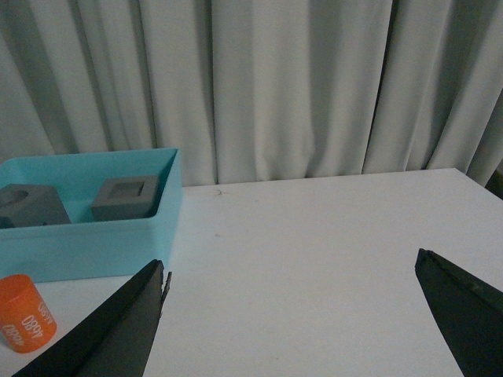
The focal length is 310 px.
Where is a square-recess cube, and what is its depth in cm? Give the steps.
Location: (122, 198)
Edge pixels: (94, 200), (156, 195)
Apparent size = sqrt((156 - 94)^2 + (200 - 195)^2) = 62 px
Real size: about 9.3 cm
Distance from the camera = focal length * real size / apparent size = 310 * 9.3 / 62 = 46.5 cm
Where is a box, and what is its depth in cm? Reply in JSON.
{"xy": [86, 257], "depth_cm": 43.4}
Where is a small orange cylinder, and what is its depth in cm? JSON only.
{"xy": [27, 321], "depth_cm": 34.2}
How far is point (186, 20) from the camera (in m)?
0.521
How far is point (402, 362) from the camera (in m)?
0.343
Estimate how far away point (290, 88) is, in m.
0.594
